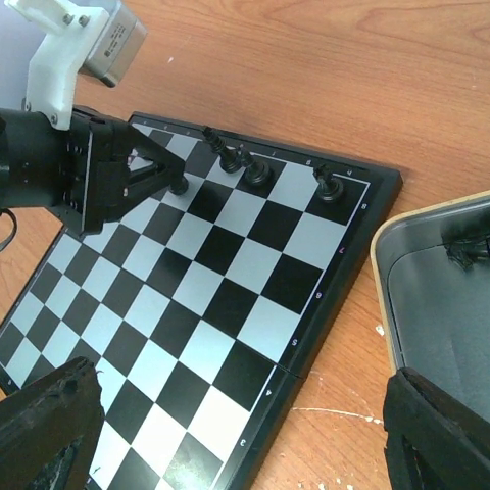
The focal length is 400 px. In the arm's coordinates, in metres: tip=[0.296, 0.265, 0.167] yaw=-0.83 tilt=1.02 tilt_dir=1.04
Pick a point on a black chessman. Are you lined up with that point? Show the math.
Black chessman: at (330, 189)
Spot straight below the gripper: (373, 416)
Gap right in the picture ~ -0.002 m
Gap up in the picture ~ 0.133 m
Picture right, in the arm's axes = (cos(yaw), sin(yaw)) = (cos(-0.83), sin(-0.83)) = (0.675, -0.738)
Picture up, in the arm's axes = (-sin(yaw), cos(yaw)) = (0.738, 0.675)
Move = gap right * picture right + gap up * picture up = -0.002 * (0.675, -0.738) + 0.133 * (0.738, 0.675) = (0.097, 0.091) m
Goal = tip + move = (0.296, 0.265) + (0.097, 0.091) = (0.393, 0.356) m
Length of the move = sqrt(0.097**2 + 0.091**2) = 0.133 m
Lined up (within 0.02 m)? 0.133 >= 0.02, so no
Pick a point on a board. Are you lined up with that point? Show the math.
Board: at (201, 303)
Spot straight below the gripper: (373, 416)
Gap right in the picture ~ -0.103 m
Gap up in the picture ~ 0.075 m
Picture right, in the arm's axes = (cos(yaw), sin(yaw)) = (cos(-0.83), sin(-0.83)) = (0.675, -0.738)
Picture up, in the arm's axes = (-sin(yaw), cos(yaw)) = (0.738, 0.675)
Move = gap right * picture right + gap up * picture up = -0.103 * (0.675, -0.738) + 0.075 * (0.738, 0.675) = (-0.014, 0.127) m
Goal = tip + move = (0.296, 0.265) + (-0.014, 0.127) = (0.282, 0.392) m
Length of the move = sqrt((-0.014)**2 + 0.127**2) = 0.128 m
Lined up (within 0.02 m)? 0.128 >= 0.02, so no
